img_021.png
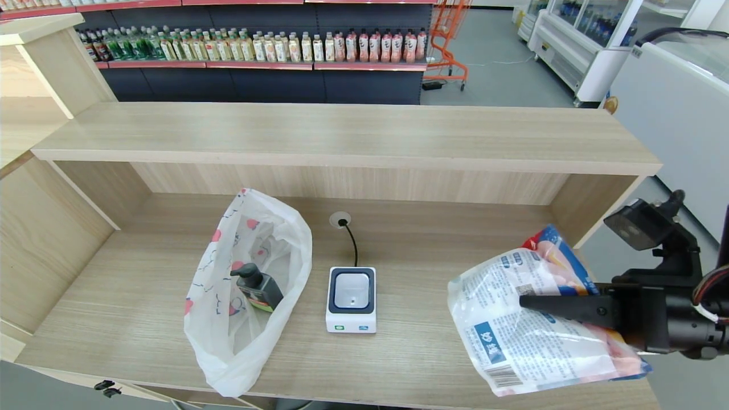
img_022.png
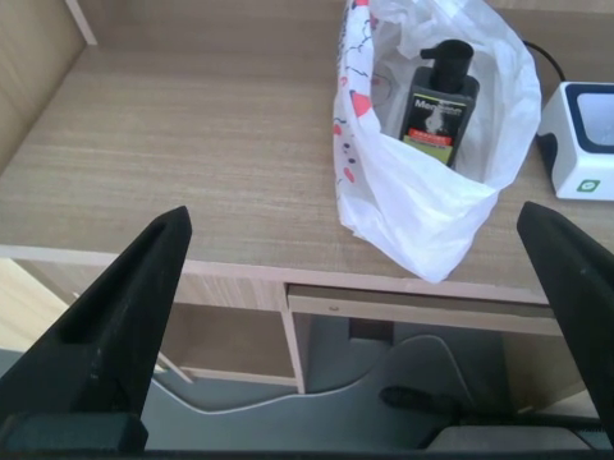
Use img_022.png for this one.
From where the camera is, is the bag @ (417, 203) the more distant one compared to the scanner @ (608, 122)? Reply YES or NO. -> NO
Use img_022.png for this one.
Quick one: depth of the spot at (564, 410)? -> 822 mm
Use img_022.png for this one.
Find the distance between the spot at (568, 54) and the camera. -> 578 mm
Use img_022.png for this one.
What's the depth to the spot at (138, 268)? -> 101 mm
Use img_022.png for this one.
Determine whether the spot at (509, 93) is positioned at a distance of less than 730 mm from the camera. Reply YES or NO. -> YES
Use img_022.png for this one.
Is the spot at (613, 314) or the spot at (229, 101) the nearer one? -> The spot at (613, 314)
